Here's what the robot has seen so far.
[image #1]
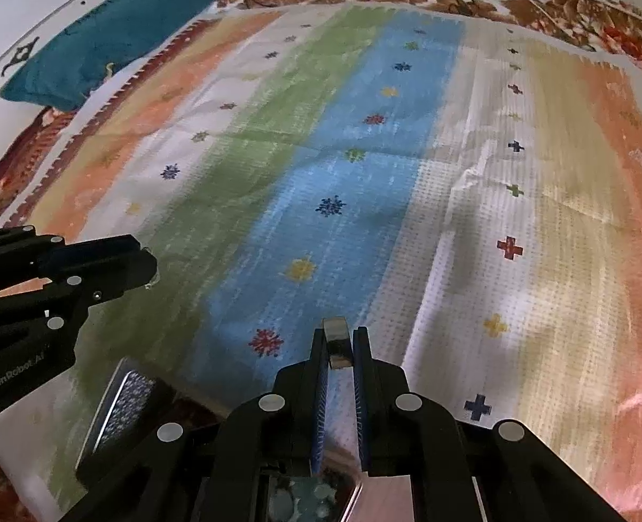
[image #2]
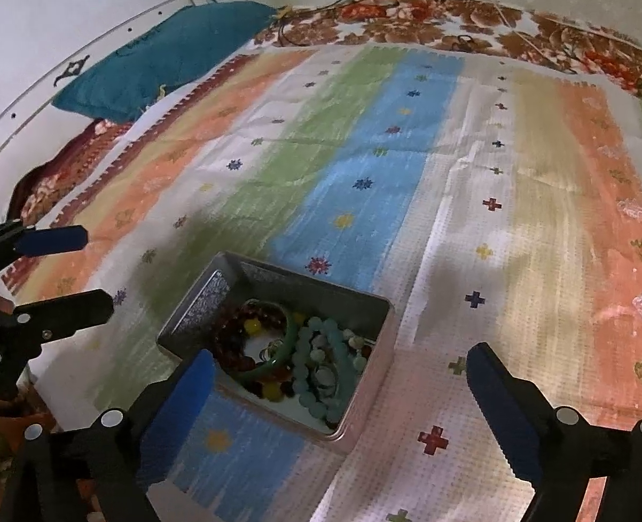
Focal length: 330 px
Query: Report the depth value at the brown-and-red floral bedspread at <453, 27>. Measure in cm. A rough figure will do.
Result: 62 cm.
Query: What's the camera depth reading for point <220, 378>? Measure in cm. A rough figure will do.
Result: 25 cm.
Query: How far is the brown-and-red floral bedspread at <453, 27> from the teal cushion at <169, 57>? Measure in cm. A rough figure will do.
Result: 73 cm.
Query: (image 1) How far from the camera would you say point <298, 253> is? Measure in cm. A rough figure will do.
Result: 25 cm.
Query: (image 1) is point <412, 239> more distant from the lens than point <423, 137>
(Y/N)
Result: N.
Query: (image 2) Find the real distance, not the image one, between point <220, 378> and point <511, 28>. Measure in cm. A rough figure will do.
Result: 93 cm.
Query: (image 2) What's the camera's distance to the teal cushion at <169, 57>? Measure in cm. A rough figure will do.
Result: 68 cm.
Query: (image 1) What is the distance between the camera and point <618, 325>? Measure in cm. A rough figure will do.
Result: 16 cm.
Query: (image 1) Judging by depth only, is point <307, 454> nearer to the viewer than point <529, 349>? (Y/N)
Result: Y.
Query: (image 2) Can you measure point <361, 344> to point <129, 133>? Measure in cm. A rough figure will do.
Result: 69 cm.
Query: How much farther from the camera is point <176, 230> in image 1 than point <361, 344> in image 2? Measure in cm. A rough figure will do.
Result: 4 cm.
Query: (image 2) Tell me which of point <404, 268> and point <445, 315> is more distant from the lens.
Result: Point <404, 268>.
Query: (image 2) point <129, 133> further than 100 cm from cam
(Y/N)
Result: N.
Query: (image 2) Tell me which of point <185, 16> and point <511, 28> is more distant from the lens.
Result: Point <185, 16>.
